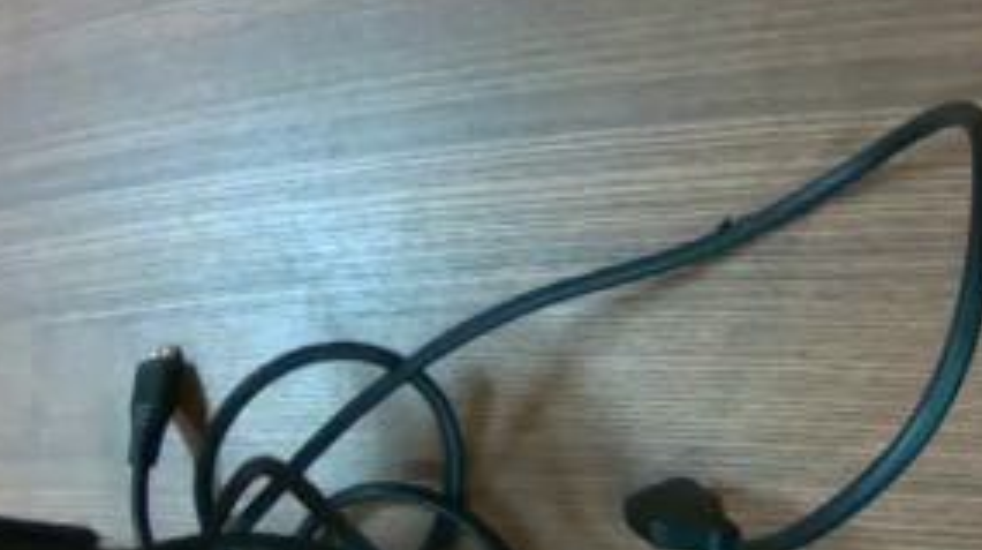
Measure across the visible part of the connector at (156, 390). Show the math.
Physical size ~ 4.3 cm
Edges: (144, 470), (164, 347)
Size in the image = sqrt((164 - 144)**2 + (470 - 347)**2) = 125 px
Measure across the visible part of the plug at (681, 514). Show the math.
Physical size ~ 3.1 cm
Edges: (627, 501), (737, 529)
Size in the image = sqrt((737 - 627)**2 + (529 - 501)**2) = 114 px
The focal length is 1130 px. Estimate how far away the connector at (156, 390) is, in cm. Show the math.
Depth = focal length * physical size / size in the image = 1130 * 4.3 / 125 = 38.9 cm
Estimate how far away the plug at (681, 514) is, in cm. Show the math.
Depth = focal length * physical size / size in the image = 1130 * 3.1 / 114 = 30.7 cm
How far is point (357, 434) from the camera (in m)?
0.353
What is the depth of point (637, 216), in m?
0.319
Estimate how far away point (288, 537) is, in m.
0.342
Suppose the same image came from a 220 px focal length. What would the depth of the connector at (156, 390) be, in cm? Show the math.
Depth = focal length * physical size / size in the image = 220 * 4.3 / 125 = 7.6 cm
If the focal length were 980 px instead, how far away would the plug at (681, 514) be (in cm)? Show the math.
Depth = focal length * physical size / size in the image = 980 * 3.1 / 114 = 26.6 cm
